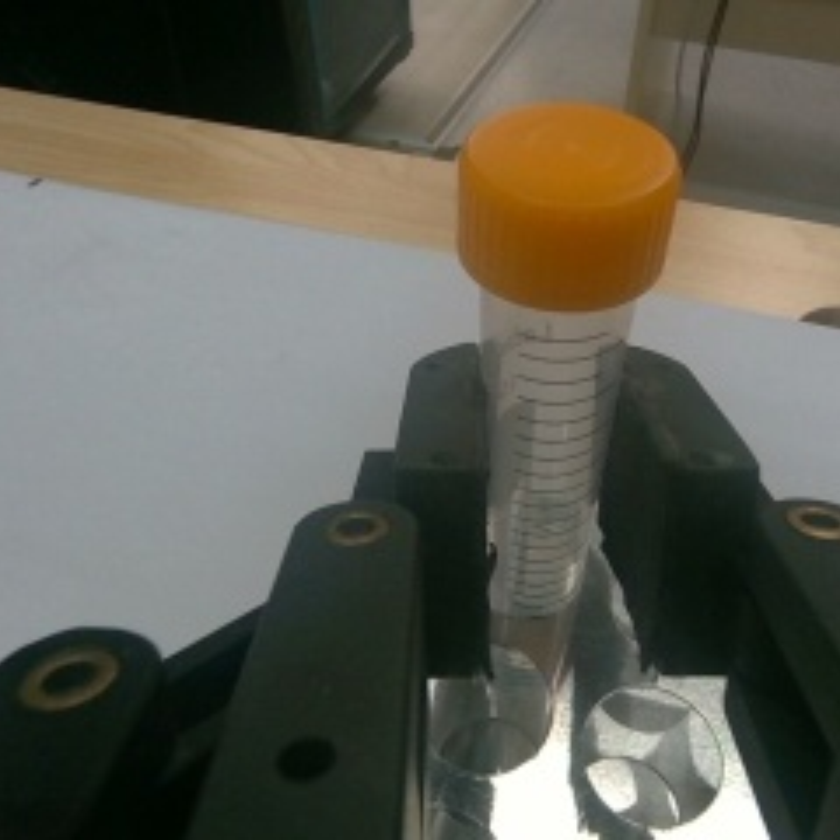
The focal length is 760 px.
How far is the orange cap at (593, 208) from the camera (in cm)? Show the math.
Physical size ≈ 1.8 cm
Opposite edges: (460, 208), (673, 208)
Apparent size = 673 - 460 = 213 px
Depth = focal length · physical size / apparent size = 760 · 1.8 / 213 = 6.4 cm
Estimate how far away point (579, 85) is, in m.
1.93
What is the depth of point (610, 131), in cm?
6.6
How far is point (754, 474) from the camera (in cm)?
7.6
